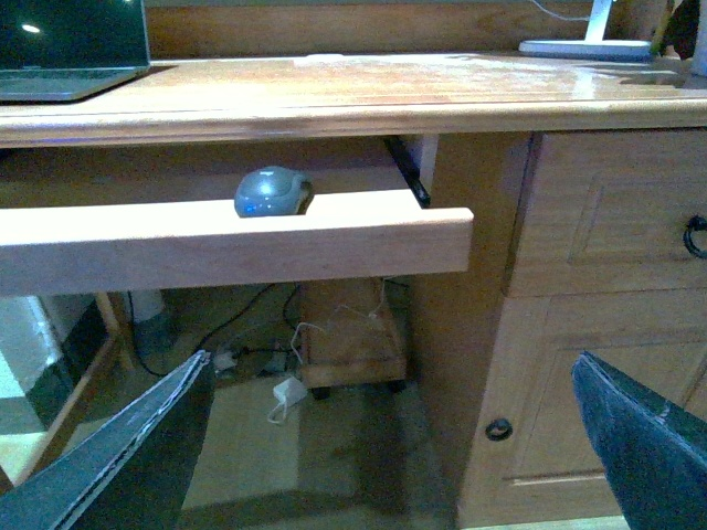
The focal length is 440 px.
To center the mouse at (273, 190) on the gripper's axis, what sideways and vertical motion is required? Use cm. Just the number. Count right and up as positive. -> [-7.0, -4.5]
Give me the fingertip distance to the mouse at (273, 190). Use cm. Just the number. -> 25.6
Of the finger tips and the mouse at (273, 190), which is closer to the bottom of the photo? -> the finger tips
